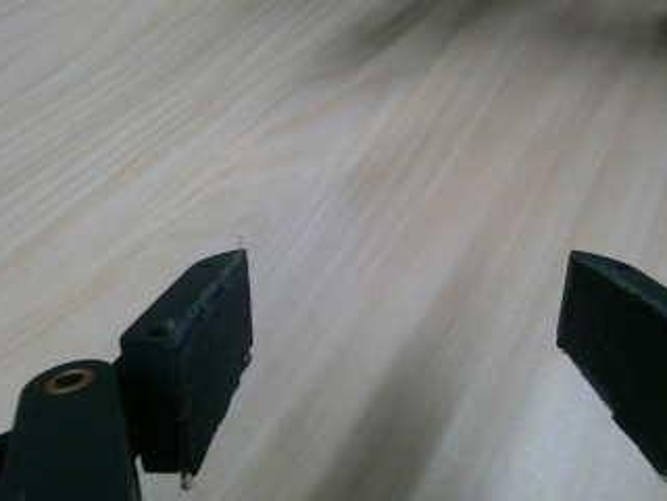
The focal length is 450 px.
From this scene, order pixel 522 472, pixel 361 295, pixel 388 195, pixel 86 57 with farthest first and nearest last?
pixel 86 57, pixel 388 195, pixel 361 295, pixel 522 472

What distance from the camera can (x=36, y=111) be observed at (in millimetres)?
193

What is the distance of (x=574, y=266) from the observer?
0.300ft

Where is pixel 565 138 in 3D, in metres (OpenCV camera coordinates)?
(0.105, -0.050, 0.195)

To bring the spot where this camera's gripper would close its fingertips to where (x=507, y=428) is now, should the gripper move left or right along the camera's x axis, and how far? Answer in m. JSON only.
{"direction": "right", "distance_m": 0.034}

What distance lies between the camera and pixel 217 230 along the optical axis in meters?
0.165

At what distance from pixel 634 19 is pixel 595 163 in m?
0.128

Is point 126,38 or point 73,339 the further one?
point 126,38

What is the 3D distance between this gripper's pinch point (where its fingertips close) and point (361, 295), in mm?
43

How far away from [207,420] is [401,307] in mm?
89

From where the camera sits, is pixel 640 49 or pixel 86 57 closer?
pixel 86 57

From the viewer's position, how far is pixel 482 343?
14.5 cm

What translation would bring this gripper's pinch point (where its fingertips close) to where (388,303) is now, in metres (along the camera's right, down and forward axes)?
(0.001, 0.010, 0.040)

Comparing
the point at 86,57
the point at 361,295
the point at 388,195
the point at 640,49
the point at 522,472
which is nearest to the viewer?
the point at 522,472

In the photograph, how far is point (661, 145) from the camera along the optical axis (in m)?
0.196

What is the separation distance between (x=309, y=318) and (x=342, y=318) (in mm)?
11

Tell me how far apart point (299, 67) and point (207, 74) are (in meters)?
0.042

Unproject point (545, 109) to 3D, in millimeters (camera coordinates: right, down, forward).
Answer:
(100, -66, 205)

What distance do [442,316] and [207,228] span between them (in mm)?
89

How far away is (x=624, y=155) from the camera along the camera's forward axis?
0.628 ft

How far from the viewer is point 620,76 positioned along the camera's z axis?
220mm

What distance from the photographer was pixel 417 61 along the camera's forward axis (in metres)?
0.220

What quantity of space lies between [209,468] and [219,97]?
0.148 m

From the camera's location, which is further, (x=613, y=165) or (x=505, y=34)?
(x=505, y=34)

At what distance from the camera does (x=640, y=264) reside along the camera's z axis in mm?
163

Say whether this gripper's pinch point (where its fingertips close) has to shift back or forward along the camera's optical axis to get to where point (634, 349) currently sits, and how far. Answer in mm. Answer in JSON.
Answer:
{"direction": "back", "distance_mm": 38}

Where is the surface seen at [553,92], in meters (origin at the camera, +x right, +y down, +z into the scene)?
(0.107, -0.076, 0.211)
